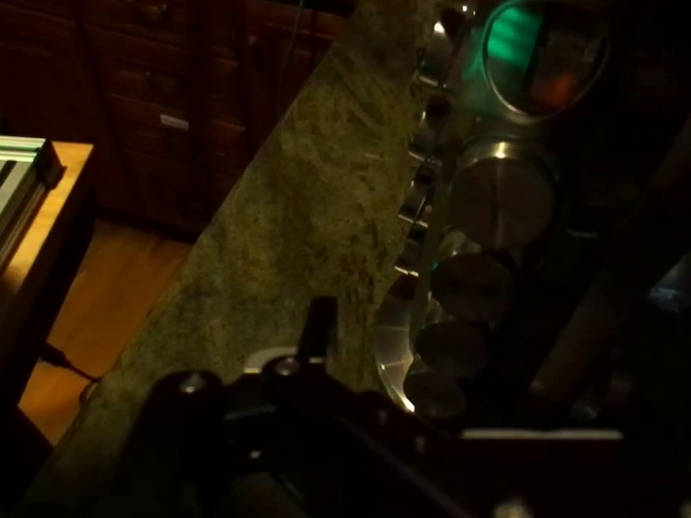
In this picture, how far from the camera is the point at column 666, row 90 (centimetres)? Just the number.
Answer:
20
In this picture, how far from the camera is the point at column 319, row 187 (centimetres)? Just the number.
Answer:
58
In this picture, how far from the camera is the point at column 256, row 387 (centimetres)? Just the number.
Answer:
11
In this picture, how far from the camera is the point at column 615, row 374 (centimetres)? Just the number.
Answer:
34
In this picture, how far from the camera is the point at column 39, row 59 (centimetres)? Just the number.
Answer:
128
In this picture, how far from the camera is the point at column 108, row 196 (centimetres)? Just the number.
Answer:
161
